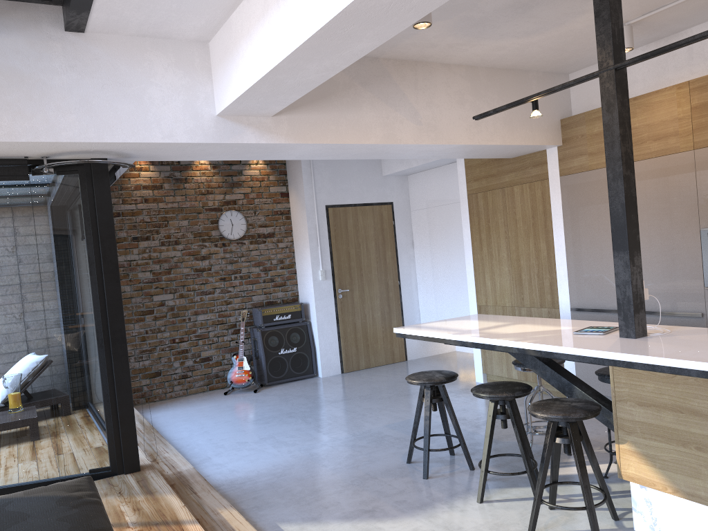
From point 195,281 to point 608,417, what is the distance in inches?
203

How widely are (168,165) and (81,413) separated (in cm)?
390

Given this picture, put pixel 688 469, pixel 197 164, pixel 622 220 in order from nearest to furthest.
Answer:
1. pixel 688 469
2. pixel 622 220
3. pixel 197 164

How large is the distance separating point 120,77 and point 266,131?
3.00ft

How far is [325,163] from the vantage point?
7668mm

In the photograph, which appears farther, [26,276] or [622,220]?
[26,276]

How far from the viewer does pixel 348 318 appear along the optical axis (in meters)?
7.77

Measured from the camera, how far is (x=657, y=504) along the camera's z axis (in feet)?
9.51

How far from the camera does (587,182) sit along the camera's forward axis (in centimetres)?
508

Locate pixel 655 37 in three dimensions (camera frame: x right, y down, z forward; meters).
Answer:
(2.22, -1.75, 4.51)

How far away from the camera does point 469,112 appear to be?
4770 millimetres

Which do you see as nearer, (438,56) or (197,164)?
(438,56)

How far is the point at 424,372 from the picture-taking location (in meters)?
4.24

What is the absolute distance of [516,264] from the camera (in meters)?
5.89

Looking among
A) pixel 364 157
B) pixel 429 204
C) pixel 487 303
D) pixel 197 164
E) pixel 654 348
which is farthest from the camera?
pixel 429 204

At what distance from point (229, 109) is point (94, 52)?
2.60ft

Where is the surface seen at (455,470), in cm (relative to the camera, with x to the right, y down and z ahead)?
(67, 129, 406)

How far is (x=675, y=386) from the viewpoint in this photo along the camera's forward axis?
2.67 m

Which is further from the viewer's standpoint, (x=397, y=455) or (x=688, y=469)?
(x=397, y=455)

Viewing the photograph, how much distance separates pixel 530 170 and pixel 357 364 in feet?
11.3

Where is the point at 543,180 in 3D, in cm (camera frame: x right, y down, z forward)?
(169, -85, 549)

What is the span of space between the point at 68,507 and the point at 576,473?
2.89 metres

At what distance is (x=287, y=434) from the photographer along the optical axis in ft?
17.3
